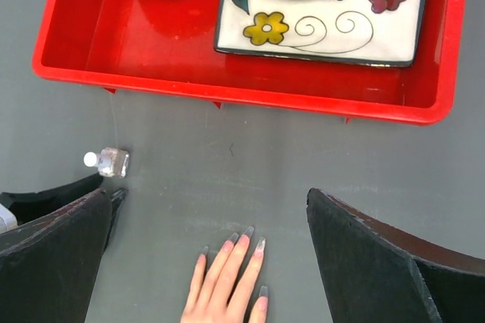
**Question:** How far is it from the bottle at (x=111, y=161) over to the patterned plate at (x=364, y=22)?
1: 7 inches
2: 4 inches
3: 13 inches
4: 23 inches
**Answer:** 3

